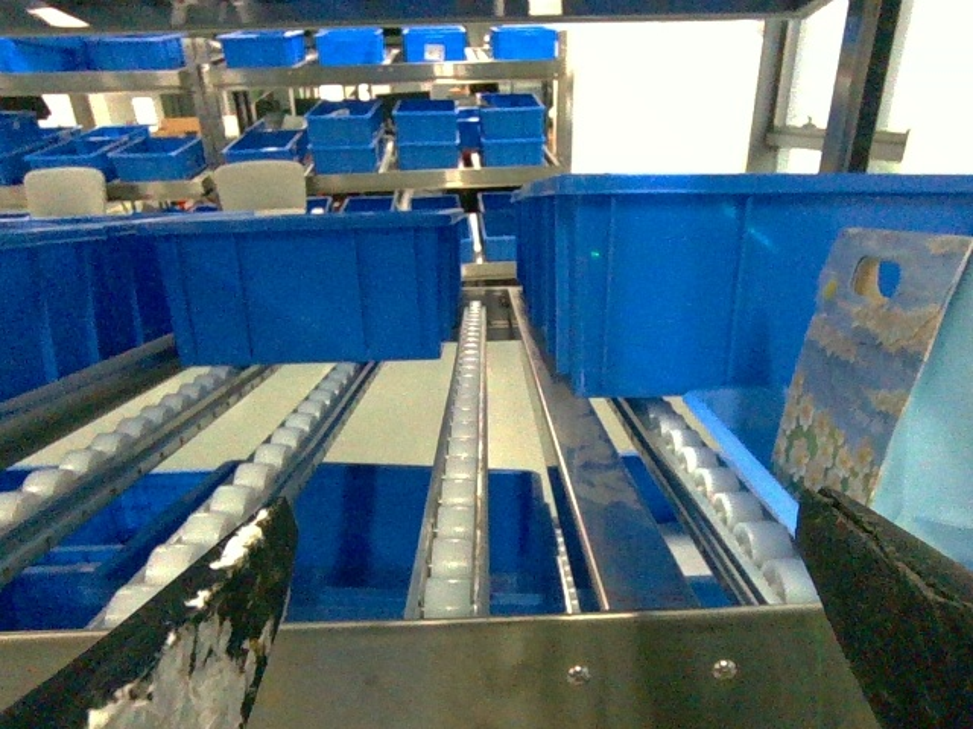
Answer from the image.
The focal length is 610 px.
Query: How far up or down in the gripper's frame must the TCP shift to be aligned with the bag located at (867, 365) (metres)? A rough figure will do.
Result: down by 0.07 metres
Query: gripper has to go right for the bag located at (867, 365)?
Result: yes
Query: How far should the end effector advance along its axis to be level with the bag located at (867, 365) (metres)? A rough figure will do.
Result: 0.18 metres
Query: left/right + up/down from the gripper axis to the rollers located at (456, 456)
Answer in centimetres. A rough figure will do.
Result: left by 4 centimetres, then down by 21 centimetres
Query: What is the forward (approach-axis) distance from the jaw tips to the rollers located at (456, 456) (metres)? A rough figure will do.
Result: 0.28 metres
